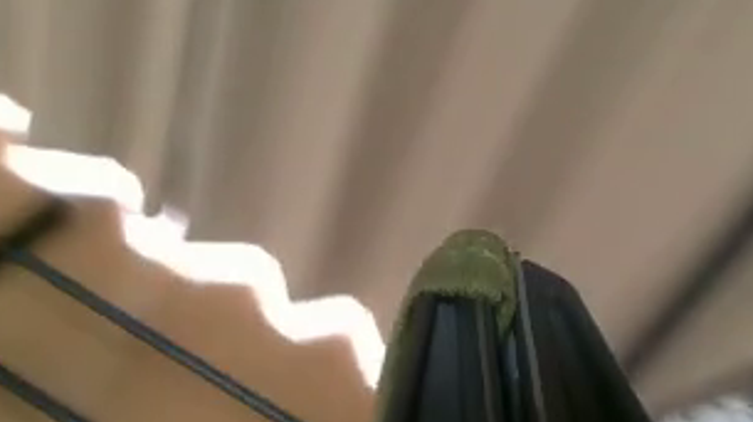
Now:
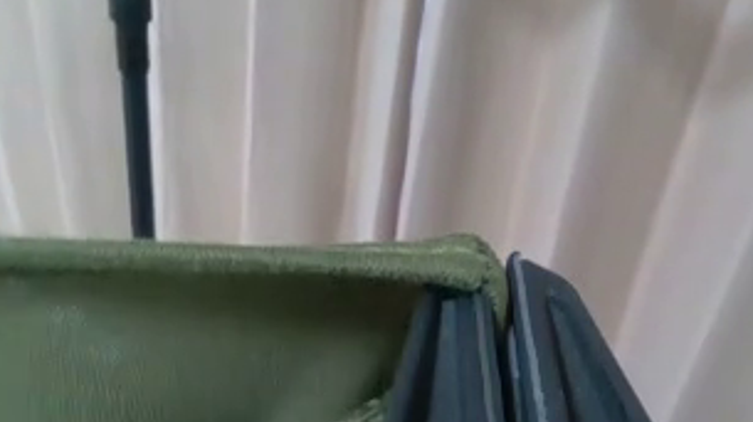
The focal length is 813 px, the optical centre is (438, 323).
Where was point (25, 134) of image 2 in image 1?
out of view
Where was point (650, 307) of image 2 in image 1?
[501, 14]
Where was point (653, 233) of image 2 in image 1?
out of view
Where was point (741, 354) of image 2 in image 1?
[583, 70]
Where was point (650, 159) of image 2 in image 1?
out of view
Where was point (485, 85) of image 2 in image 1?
out of view
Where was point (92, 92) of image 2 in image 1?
out of view
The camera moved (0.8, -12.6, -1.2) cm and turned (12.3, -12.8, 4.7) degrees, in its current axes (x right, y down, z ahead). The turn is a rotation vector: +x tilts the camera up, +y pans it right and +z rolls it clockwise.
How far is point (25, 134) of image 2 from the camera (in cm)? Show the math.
In image 1: out of view, so can't triangulate
Depth ≈ 112.6 cm
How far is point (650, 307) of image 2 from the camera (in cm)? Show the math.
In image 1: (501, 14)
Lens distortion: small
With the camera's turn undone = (501, 14) rotated by (-12.3, 12.8, -4.7) degrees = (663, 182)
Disparity in y = 182 - 307 = -125 px
Pixels from centre = 182 - 323 = -141 px
Depth = (focal length × move down - pixels from centre × move ahead) / disparity = (813 × (-12.6) - (-141) × (-1.2)) / (-125) = (-10243.8 - 169.2) / (-125) = -10413 / (-125) = 83.3 cm
